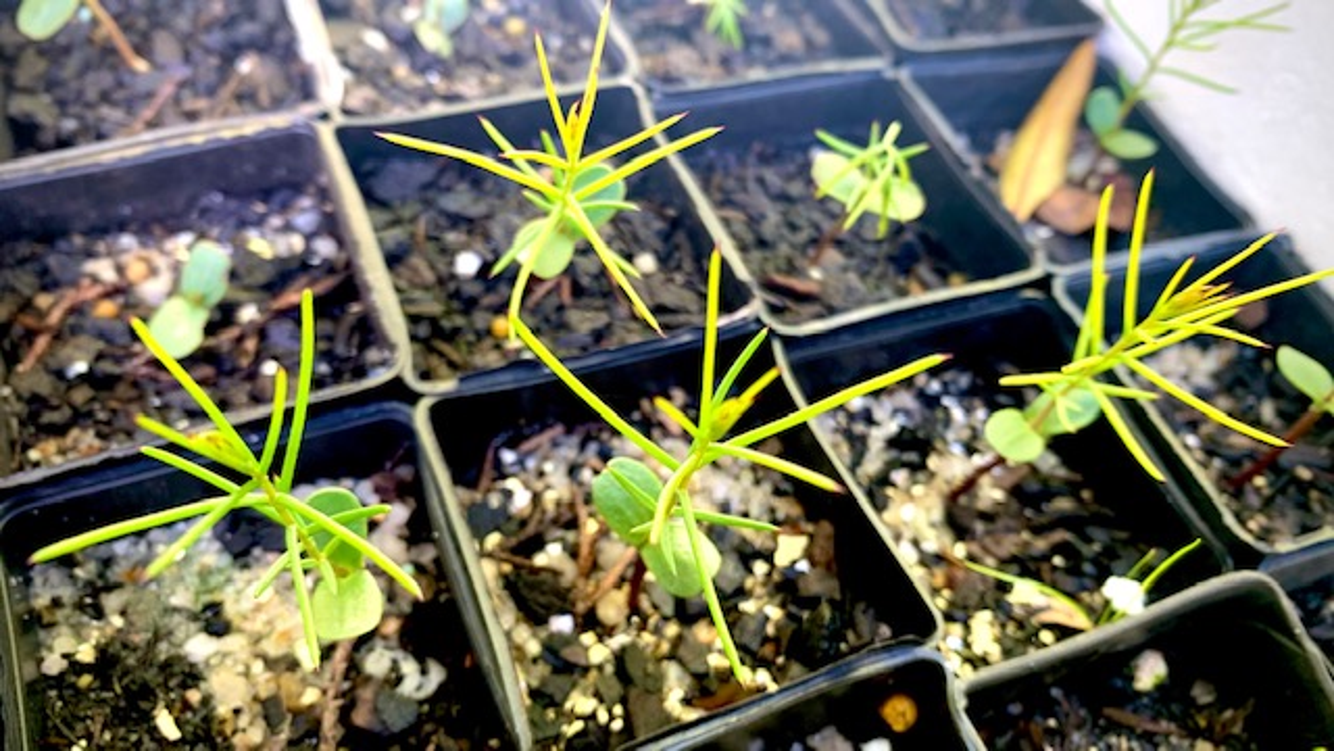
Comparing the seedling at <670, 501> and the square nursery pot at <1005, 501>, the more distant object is the square nursery pot.
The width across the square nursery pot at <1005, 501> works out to 1.8 inches.
